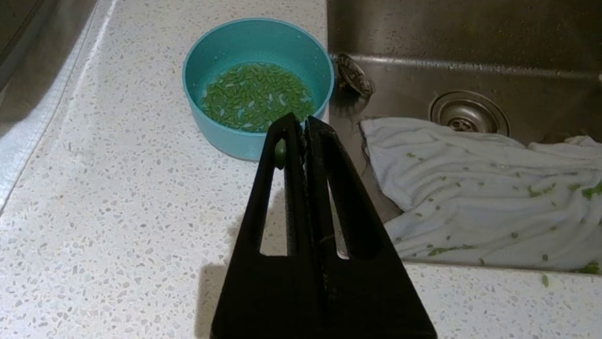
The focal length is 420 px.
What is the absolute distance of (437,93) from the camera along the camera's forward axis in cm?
62.1

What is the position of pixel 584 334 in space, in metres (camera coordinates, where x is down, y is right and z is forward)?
(0.103, 0.177, 0.283)

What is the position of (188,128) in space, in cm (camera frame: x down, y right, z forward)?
(-3.3, -9.0, 32.3)

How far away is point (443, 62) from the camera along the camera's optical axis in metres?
0.637

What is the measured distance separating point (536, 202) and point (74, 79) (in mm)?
544

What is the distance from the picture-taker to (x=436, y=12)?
560 millimetres

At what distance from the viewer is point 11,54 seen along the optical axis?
24.8 centimetres

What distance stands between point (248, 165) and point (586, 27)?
0.546 m

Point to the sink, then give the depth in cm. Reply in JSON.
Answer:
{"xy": [495, 16], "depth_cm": 57.1}

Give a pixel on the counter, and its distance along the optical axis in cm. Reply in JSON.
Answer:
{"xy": [105, 206], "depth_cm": 28.6}

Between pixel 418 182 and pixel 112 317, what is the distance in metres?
0.387

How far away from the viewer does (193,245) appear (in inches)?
11.01

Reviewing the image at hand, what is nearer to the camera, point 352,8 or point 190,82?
point 190,82

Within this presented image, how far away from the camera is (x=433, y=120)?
60.1cm

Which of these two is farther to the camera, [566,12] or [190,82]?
[566,12]

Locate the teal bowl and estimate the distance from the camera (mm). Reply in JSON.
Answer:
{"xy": [257, 83], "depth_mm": 318}

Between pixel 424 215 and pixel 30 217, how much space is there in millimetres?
399

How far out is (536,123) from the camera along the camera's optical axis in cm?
62.5

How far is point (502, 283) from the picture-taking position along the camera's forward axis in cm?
29.4
